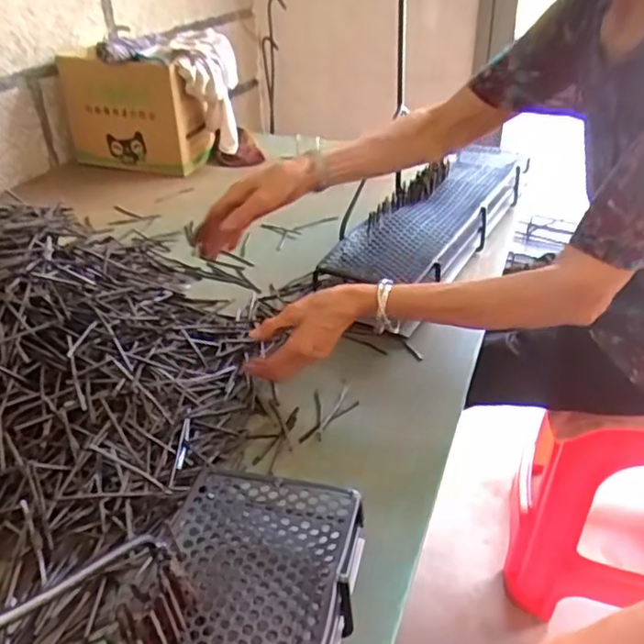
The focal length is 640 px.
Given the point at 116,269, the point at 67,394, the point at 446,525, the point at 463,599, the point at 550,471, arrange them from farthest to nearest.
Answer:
the point at 446,525, the point at 463,599, the point at 550,471, the point at 116,269, the point at 67,394

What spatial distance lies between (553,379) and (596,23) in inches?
18.31

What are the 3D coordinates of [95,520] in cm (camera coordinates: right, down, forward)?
(-21.1, 18.5, 59.3)

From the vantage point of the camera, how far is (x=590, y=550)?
4.343ft

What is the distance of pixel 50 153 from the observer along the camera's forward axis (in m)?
1.545

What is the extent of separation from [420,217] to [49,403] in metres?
0.641

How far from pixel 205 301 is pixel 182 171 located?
63.3cm

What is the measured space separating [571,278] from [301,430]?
0.332 meters

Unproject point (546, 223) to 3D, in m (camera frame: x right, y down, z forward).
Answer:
(0.876, -0.385, 2.489)

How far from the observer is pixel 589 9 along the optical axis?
0.726 metres

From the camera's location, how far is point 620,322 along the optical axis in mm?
871

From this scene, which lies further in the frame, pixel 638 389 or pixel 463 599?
pixel 463 599

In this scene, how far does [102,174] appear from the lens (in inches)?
57.63

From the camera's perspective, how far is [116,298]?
2.543 ft

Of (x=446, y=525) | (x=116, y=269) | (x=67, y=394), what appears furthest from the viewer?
(x=446, y=525)

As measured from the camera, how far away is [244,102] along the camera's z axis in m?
2.345

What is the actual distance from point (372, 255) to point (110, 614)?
0.600 metres

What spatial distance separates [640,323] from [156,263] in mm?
760

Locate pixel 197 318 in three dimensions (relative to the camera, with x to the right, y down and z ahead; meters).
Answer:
(-0.182, -0.005, 0.932)

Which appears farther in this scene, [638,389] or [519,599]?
[519,599]

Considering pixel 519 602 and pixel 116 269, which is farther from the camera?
pixel 519 602

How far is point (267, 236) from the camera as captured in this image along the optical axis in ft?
3.944

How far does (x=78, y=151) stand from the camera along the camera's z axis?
1542mm
